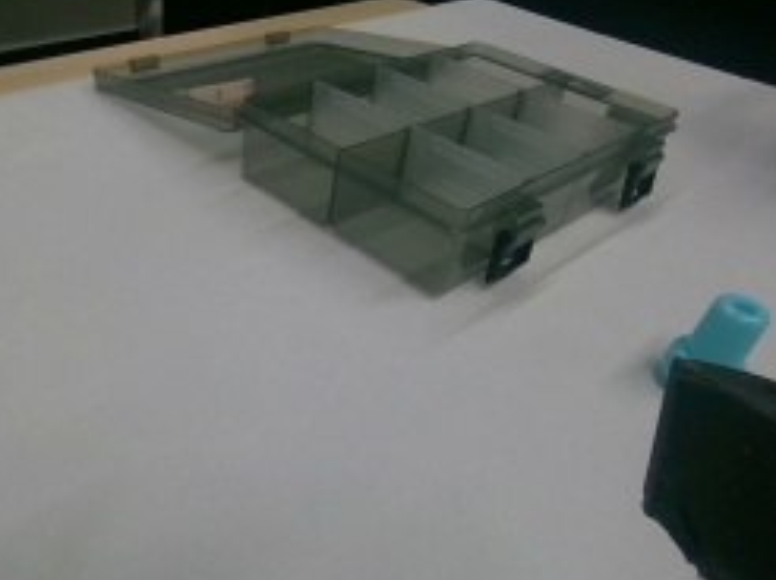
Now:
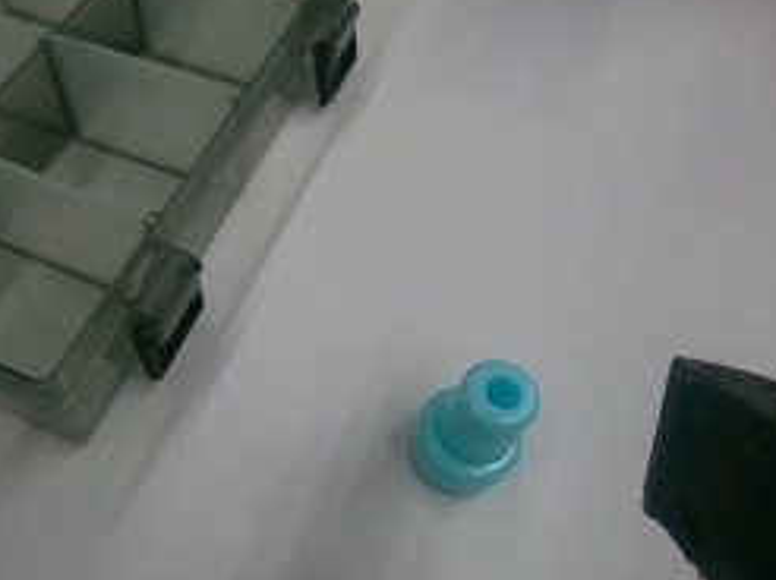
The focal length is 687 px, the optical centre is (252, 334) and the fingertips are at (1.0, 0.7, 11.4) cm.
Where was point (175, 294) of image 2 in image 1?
[529, 225]
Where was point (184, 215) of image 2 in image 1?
[545, 190]
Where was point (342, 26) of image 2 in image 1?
[651, 159]
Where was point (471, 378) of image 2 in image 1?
[719, 301]
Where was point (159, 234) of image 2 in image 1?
[528, 191]
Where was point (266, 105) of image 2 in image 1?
[594, 173]
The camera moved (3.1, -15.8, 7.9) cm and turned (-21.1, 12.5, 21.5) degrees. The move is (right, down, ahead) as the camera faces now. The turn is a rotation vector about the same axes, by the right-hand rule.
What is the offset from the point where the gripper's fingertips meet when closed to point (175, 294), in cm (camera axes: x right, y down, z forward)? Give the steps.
Match in image 1: (529, 225)
Lens distortion: small
With the camera's turn undone = (529, 225) rotated by (21.1, -12.5, -21.5) degrees = (284, -125)
Disparity in y = -125 − 294 = -419 px
Pixels from centre = -125 − 334 = -459 px
Depth = (focal length × move down − pixels from centre × move ahead) ÷ disparity = (687 × (-15.8) − (-459) × 7.9) ÷ (-419) = (-10854.6 − (-3626.1)) ÷ (-419) = -7228.5 ÷ (-419) = 17.3 cm
Right of the camera = (x − centre x) × depth ÷ focal length = (175 − 252) × 17.3 ÷ 687 = -1.9 cm
Down from the camera = (y − centre y) × depth ÷ focal length = (294 − 334) × 17.3 ÷ 687 = -1.0 cm
Offset = (right, down, depth) − fingertips = (-1.9, -1.0, 17.3) − (1.0, 0.7, 11.4) = (-2.9, -1.7, 5.9) cm
Between the fingers? no
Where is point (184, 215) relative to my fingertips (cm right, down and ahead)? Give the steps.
Match in image 1: (545, 190)
Lens distortion: small
With the camera's turn undone = (545, 190) rotated by (21.1, -12.5, -21.5) degrees = (289, -175)
Disparity in y = -175 − 215 = -390 px
Pixels from centre = -175 − 334 = -509 px
Depth = (focal length × move down − pixels from centre × move ahead) ÷ disparity = (687 × (-15.8) − (-509) × 7.9) ÷ (-390) = (-10854.6 − (-4021.1)) ÷ (-390) = -6833.5 ÷ (-390) = 17.5 cm
Right of the camera = (x − centre x) × depth ÷ focal length = (184 − 252) × 17.5 ÷ 687 = -1.7 cm
Down from the camera = (y − centre y) × depth ÷ focal length = (215 − 334) × 17.5 ÷ 687 = -3.0 cm
Offset = (right, down, depth) − fingertips = (-1.7, -3.0, 17.5) − (1.0, 0.7, 11.4) = (-2.7, -3.7, 6.1) cm
Between the fingers? no
